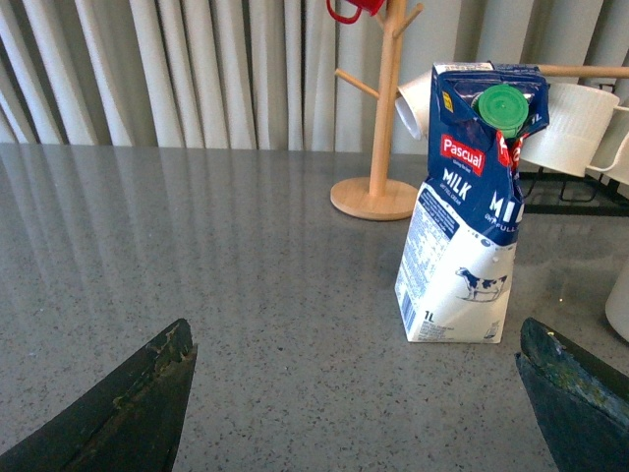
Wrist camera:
Along the horizontal axis of the image, is the green cap at (501, 105) left or right of the wooden mug tree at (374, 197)?

right

which way does the carton at (453, 284) move in the image to get to the green cap at (501, 105), up or down?

up

Centring the carton at (453, 284) horizontally in the frame: does it need to travel right or left?

left

Is the wooden mug tree located up or down from the carton at (453, 284), as seen in the picture?

up

Does the wooden mug tree have to move farther from or closer to the camera to get to the carton at (453, 284)?

closer

To get the green cap at (501, 105) over to the wooden mug tree, would it have to move closer to the camera or farther from the camera?

farther

